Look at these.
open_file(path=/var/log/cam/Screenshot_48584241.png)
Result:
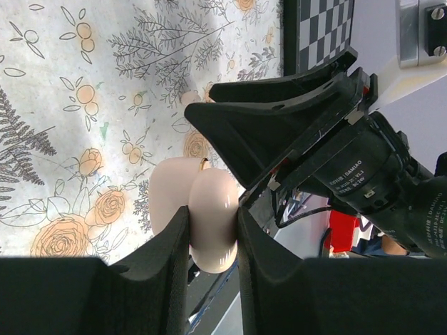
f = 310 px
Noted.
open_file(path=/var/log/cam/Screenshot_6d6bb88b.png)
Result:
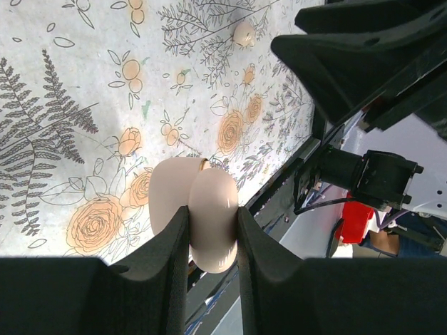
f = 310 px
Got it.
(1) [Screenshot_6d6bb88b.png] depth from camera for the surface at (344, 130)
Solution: 0.631 m
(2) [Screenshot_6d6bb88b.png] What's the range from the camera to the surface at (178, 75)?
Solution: 0.211 m
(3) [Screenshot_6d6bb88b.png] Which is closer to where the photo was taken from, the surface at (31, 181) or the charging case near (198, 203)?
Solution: the charging case near (198, 203)
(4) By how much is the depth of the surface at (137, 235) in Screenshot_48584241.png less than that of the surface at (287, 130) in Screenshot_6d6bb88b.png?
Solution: 0.144 m
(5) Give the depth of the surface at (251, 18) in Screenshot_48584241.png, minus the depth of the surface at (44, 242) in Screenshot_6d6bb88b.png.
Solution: 0.169 m
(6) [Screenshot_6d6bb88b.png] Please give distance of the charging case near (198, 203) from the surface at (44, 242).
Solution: 0.099 m
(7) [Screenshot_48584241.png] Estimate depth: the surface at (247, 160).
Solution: 0.236 m
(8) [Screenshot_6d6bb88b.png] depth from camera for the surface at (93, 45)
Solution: 0.156 m
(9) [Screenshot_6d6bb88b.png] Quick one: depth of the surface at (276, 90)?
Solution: 0.339 m
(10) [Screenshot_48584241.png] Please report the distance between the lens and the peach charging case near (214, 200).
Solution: 0.130 m
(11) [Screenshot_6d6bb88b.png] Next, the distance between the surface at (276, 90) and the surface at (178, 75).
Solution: 0.158 m
